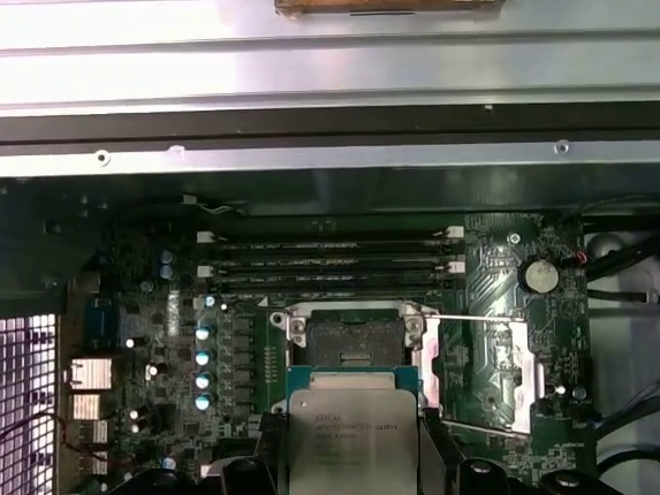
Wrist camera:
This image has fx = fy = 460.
- What's the camera depth reading for the spot at pixel x=495, y=155? In m, please.
- approx. 0.135 m
- What's the camera depth reading for the spot at pixel x=418, y=63? In m, please.
- approx. 0.312 m
- What's the camera depth reading for the spot at pixel x=596, y=386? In m, please.
- approx. 0.288 m
- What's the camera depth reading for the spot at pixel x=635, y=348? In m, please.
- approx. 0.290 m
- What's the camera depth reading for the spot at pixel x=422, y=31? In m, please.
- approx. 0.314 m
